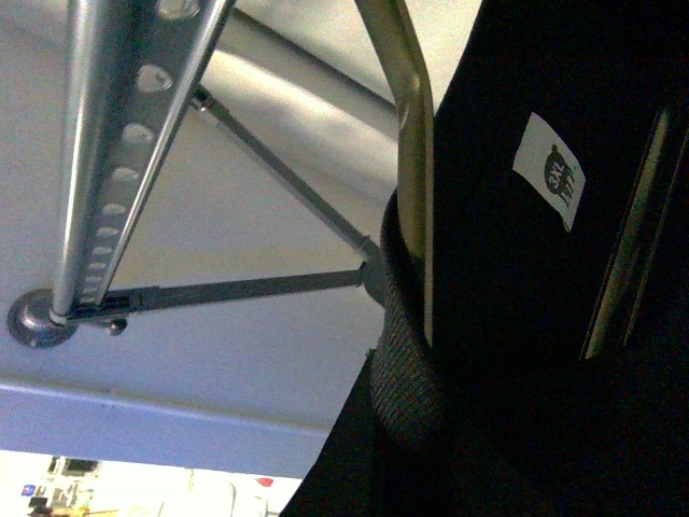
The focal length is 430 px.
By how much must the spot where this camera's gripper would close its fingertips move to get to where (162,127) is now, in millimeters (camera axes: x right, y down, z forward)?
(-122, -108, 166)

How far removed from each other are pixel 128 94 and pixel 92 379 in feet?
2.470

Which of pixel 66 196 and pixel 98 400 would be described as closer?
pixel 66 196

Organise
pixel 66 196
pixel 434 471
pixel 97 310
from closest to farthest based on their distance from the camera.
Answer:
pixel 434 471
pixel 66 196
pixel 97 310

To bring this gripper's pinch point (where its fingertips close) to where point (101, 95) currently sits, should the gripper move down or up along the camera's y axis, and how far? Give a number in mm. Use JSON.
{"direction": "up", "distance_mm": 109}

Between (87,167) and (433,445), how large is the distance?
0.290 meters

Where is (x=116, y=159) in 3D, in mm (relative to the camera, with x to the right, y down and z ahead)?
(-154, -70, 288)

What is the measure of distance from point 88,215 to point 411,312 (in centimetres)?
35.5

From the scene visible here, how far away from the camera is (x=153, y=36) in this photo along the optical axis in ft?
0.649

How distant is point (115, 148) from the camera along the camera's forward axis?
27.5 centimetres

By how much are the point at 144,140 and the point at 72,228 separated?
0.139 metres

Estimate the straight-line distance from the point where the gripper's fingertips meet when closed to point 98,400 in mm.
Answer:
885

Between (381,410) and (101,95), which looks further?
(101,95)

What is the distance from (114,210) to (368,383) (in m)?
0.350

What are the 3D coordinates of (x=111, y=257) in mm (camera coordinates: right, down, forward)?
(-258, -7, 470)

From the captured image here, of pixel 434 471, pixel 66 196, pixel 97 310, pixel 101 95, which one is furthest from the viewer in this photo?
pixel 97 310

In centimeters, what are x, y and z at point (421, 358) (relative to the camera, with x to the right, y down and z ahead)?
(1.2, 1.5, 6.9)

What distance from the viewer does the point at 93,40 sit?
7.30 inches

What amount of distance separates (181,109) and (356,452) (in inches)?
9.64

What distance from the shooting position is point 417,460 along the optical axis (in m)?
0.065

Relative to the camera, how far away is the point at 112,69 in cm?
20.4

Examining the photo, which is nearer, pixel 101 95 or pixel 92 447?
pixel 101 95

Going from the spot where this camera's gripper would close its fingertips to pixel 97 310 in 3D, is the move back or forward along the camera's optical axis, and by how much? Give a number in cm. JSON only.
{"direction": "forward", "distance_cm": 54.4}

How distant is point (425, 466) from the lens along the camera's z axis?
64 mm

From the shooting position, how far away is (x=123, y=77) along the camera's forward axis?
213mm

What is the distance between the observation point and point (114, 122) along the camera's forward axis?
245 millimetres

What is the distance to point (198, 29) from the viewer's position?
200mm
